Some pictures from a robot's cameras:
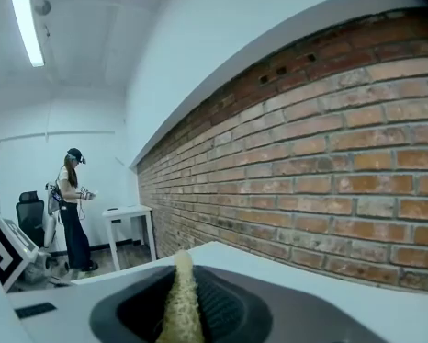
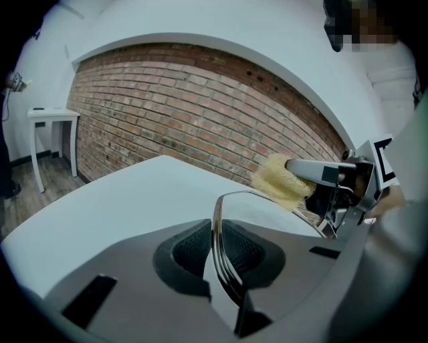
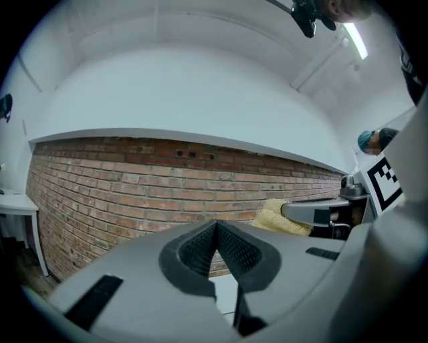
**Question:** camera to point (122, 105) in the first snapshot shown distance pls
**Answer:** Around 2.3 m.

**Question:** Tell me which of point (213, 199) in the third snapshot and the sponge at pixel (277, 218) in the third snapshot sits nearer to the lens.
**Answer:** Looks like the sponge at pixel (277, 218) in the third snapshot.

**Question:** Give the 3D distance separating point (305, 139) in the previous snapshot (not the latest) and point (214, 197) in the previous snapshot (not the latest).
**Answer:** Straight line: 0.7 m.

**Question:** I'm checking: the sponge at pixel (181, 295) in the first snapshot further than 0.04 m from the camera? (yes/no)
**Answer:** Yes.

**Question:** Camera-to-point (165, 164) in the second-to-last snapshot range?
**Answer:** 0.4 m.

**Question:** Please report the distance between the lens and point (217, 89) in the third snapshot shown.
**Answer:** Depth: 0.6 m.

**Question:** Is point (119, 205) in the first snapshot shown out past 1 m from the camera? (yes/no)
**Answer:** Yes.

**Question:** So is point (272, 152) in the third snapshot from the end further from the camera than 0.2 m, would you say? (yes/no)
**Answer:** Yes.

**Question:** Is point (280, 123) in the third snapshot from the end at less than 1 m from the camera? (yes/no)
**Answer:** Yes.

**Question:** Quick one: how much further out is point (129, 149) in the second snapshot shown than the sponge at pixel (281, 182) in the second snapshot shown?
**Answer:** by 0.4 m

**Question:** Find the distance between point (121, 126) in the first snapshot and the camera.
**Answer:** 2.2 m, roughly.

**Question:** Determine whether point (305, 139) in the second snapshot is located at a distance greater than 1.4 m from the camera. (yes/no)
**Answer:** No.

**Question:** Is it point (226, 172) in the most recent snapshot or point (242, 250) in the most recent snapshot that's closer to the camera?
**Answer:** Looks like point (242, 250) in the most recent snapshot.

